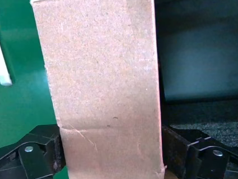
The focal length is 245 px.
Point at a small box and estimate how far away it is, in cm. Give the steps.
Position in the image: (106, 100)
Edge pixels: (56, 118), (159, 96)
Apparent size = √((159 - 56)² + (118 - 96)²) = 105 px
True size ≈ 5.6 cm
Depth = focal length × true size / apparent size = 245 × 5.6 / 105 = 13.1 cm
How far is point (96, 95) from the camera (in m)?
0.126
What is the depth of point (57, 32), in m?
0.119
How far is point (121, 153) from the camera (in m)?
0.134
